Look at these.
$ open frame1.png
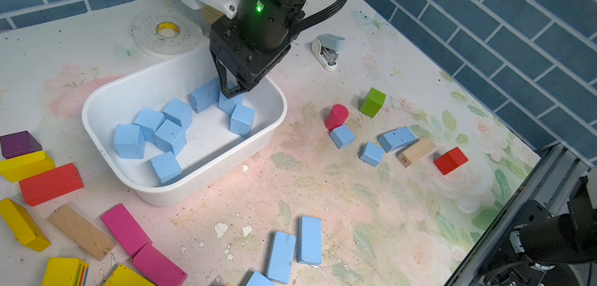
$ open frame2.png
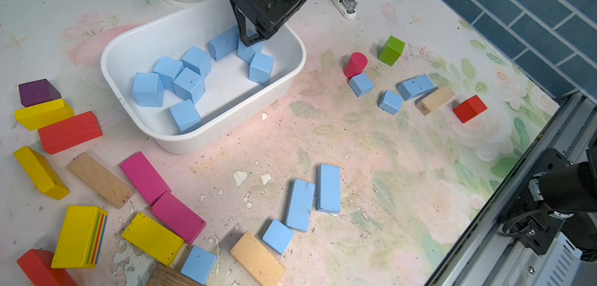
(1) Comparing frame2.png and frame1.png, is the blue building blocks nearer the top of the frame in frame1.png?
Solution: no
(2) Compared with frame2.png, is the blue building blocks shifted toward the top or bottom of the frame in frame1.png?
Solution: bottom
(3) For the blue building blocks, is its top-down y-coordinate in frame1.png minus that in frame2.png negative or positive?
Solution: positive
